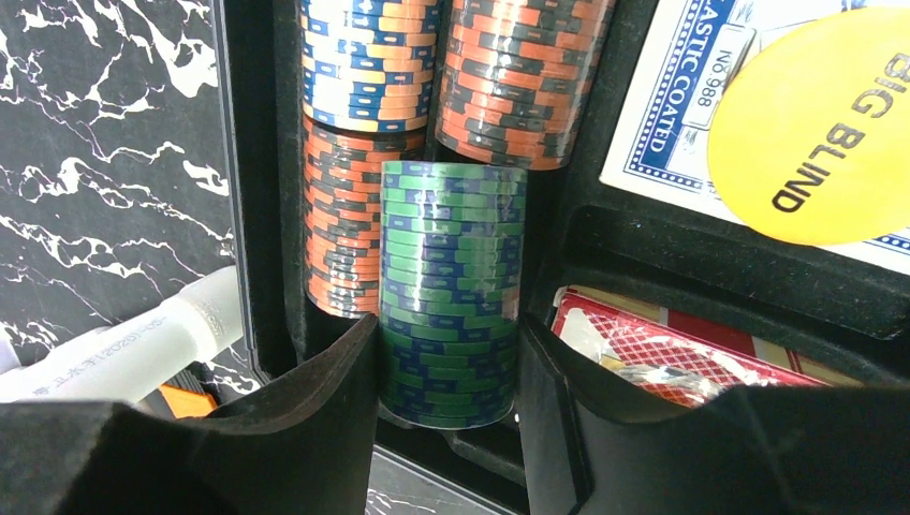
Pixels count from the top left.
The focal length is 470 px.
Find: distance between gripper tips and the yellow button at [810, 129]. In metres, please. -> 0.104 metres
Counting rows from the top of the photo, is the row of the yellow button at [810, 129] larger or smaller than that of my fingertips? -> smaller
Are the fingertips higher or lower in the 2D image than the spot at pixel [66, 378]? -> higher
